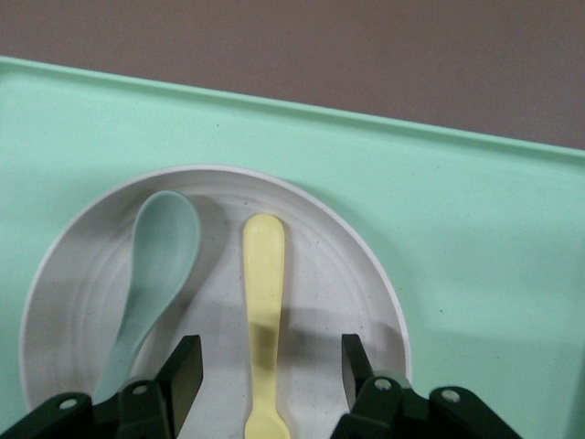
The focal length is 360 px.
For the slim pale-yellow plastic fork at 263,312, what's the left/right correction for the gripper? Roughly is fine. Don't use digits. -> Left five millimetres.
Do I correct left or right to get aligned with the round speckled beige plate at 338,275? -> Right.
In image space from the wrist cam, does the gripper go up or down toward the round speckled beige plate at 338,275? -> Up.
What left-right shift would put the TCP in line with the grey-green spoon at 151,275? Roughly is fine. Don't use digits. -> Left sixty-four millimetres.
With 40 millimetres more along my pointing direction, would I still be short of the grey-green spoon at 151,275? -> No.
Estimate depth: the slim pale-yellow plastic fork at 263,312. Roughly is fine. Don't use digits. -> One hundred eighty-eight millimetres.
